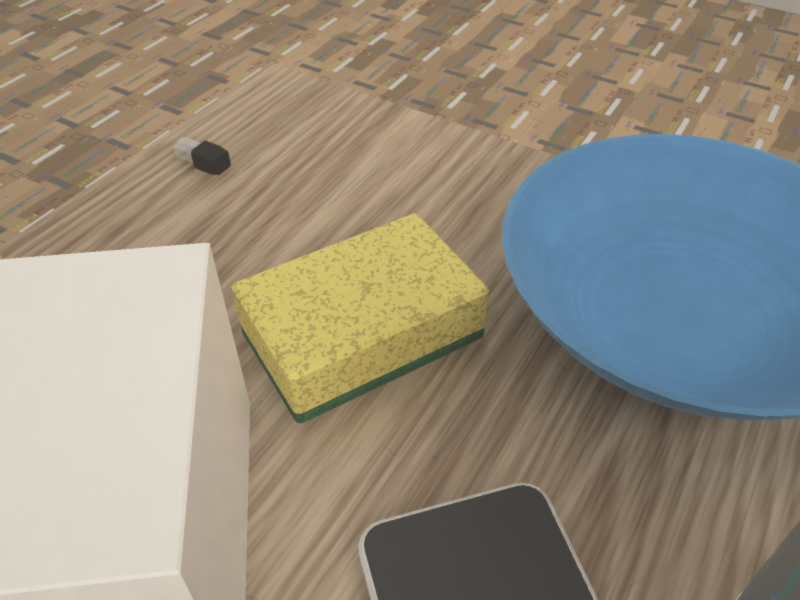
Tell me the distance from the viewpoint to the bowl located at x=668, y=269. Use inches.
14.7 inches
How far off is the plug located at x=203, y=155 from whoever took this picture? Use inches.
16.8 inches
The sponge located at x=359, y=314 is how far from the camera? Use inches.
12.3 inches
